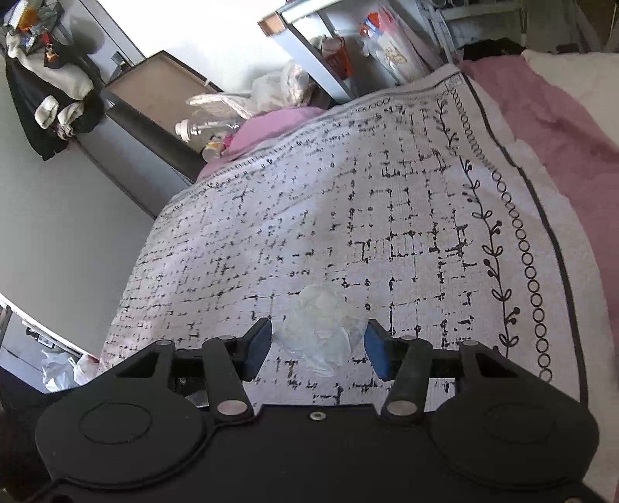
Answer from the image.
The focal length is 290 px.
> Looking at this photo, would you say the spot at (391, 465) is nearer to the camera than the spot at (464, 298)?
yes
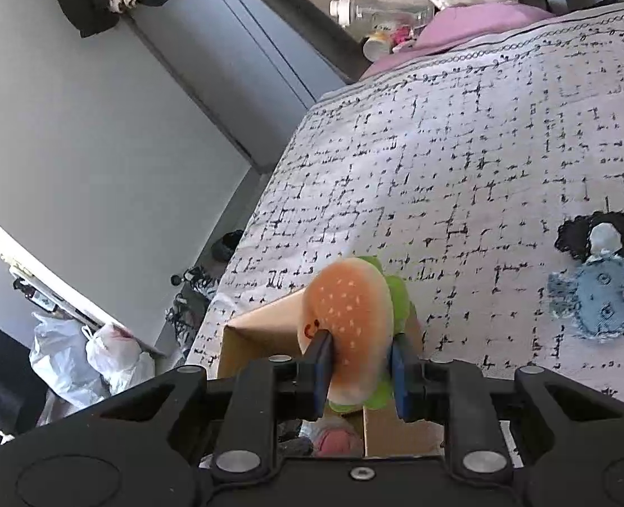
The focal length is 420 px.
> Looking at this photo, would you say the spot at (16, 288) is nearer to the camera than the spot at (63, 106)?
no
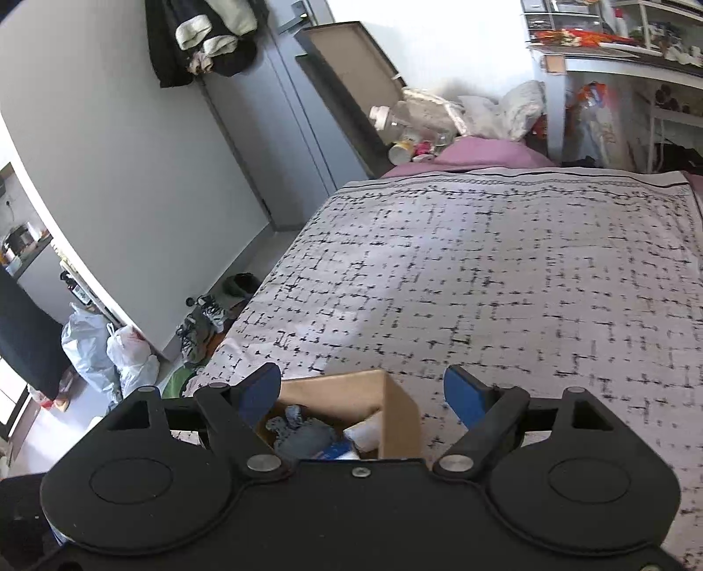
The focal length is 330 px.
> Looking at this photo, would you say the spot at (523, 330) is nearer to the camera than the spot at (389, 70)?
yes
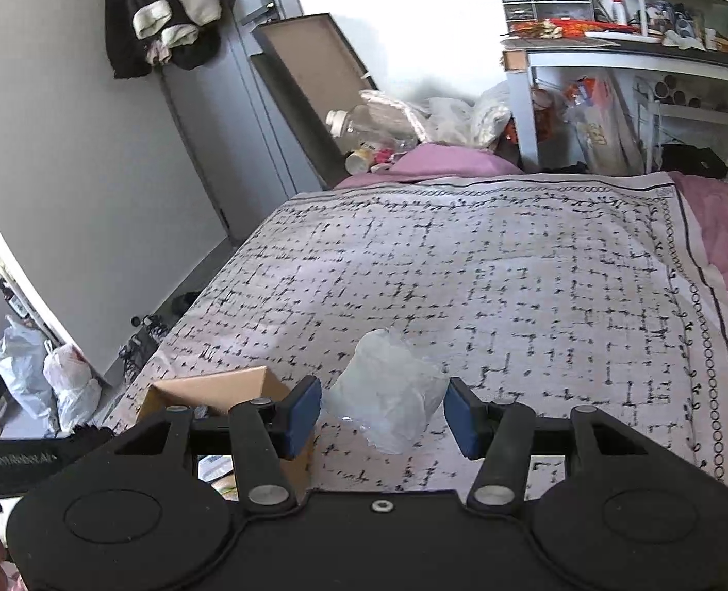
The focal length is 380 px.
> Looking at this photo, would you say the spot at (558, 414) is nearer to the camera than the spot at (425, 246)?
yes
